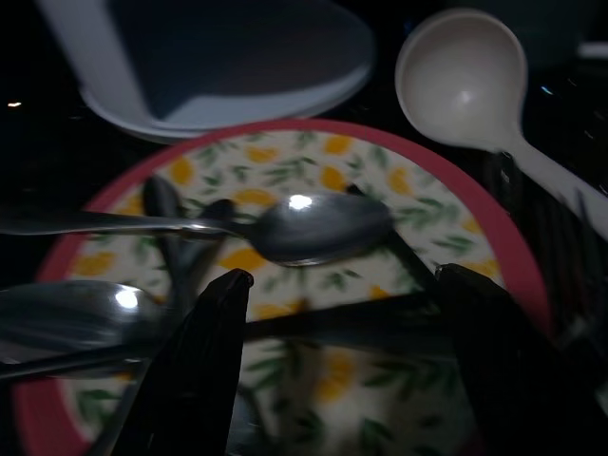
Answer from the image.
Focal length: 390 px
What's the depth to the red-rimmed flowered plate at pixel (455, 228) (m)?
0.180

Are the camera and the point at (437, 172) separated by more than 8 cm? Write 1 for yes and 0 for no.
1

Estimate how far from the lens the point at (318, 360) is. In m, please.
0.146

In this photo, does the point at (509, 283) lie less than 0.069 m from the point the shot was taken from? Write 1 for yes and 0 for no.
0

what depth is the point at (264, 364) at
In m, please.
0.146

